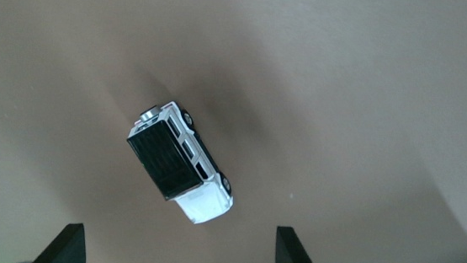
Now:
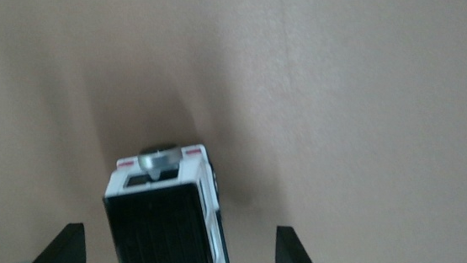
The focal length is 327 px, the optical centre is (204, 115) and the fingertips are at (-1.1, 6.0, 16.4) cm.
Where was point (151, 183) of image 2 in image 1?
[147, 126]
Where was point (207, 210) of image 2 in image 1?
[179, 132]
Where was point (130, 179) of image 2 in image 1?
[138, 128]
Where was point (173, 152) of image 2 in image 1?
[154, 109]
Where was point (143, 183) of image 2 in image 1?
[143, 127]
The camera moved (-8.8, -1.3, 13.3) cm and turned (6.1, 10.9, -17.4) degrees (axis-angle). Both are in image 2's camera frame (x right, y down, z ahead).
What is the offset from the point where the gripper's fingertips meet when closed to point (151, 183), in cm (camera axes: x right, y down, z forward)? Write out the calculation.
Same point in image 1: (147, 126)
Lens distortion: small
Corrected for the turn = (147, 126) rotated by (-6.1, -10.9, 17.4) degrees = (74, 134)
Shift in x = 74 − 151 = -77 px
Pixels from centre = 74 − 204 = -130 px
Depth = (focal length × move right − pixels from centre × move ahead) / shift = (327 × (-8.8) − (-130) × 13.3) / (-77) = (-2877.6 − (-1729)) / (-77) = -1148.6 / (-77) = 14.9 cm
Right of the camera = (x − centre x) × depth / focal length = (151 − 204) × 14.9 / 327 = -2.4 cm
Down from the camera = (y − centre y) × depth / focal length = (183 − 115) × 14.9 / 327 = 3.1 cm
Offset = (right, down, depth) − fingertips = (-2.4, 3.1, 14.9) − (-1.1, 6.0, 16.4) = (-1.3, -2.9, -1.5) cm
Would the fingertips close on that exact spot? no
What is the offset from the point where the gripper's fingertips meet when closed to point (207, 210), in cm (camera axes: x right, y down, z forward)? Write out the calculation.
Same point in image 1: (179, 132)
Lens distortion: small
Corrected for the turn = (179, 132) rotated by (-6.1, -10.9, 17.4) degrees = (105, 150)
Shift in x = 105 − 207 = -102 px
Pixels from centre = 105 − 204 = -99 px
Depth = (focal length × move right − pixels from centre × move ahead) / shift = (327 × (-8.8) − (-99) × 13.3) / (-102) = (-2877.6 − (-1316.7)) / (-102) = -1560.9 / (-102) = 15.3 cm
Right of the camera = (x − centre x) × depth / focal length = (207 − 204) × 15.3 / 327 = 0.1 cm
Down from the camera = (y − centre y) × depth / focal length = (210 − 115) × 15.3 / 327 = 4.4 cm
Offset = (right, down, depth) − fingertips = (0.1, 4.4, 15.3) − (-1.1, 6.0, 16.4) = (1.2, -1.6, -1.1) cm
Would the fingertips close on that exact spot? maybe
